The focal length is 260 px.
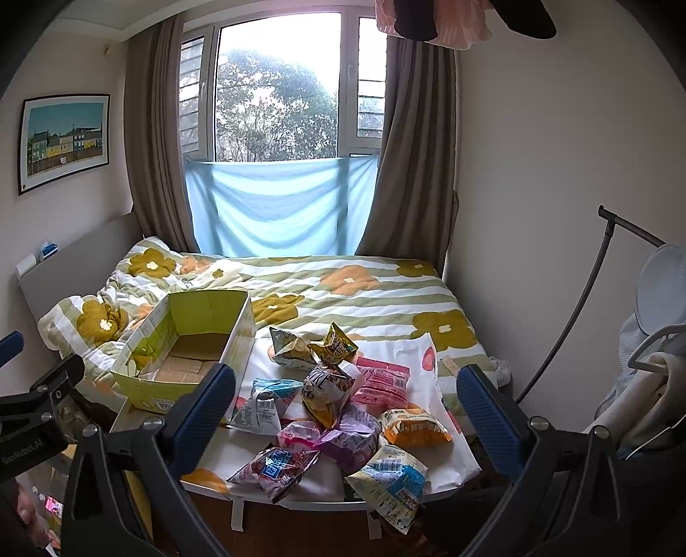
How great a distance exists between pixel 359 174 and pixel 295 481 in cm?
163.6

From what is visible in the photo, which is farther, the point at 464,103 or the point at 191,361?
the point at 464,103

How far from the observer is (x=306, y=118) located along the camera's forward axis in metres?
1.370

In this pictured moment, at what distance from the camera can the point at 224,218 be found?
5.358 ft

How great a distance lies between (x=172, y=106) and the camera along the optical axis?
106.8 centimetres

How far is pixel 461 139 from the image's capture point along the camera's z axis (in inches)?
47.51

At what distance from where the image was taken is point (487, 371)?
0.737m

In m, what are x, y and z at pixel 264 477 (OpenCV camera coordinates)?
(-0.104, 0.242, 0.272)

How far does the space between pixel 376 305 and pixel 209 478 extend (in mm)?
915

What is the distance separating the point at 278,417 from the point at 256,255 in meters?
1.522

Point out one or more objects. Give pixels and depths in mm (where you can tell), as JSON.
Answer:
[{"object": "black stand", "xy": [574, 318]}, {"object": "pink bag", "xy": [382, 384], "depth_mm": 455}, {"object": "orange bag", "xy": [414, 426], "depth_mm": 361}]

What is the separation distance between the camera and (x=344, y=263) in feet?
4.625

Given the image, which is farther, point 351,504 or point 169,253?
point 169,253

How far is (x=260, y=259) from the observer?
142.6 cm

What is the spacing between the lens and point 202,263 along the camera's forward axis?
140.2cm

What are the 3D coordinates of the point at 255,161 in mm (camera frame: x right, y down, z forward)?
(-576, -851, 1497)

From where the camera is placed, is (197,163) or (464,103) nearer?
(464,103)

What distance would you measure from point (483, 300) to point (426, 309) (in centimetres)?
33.0
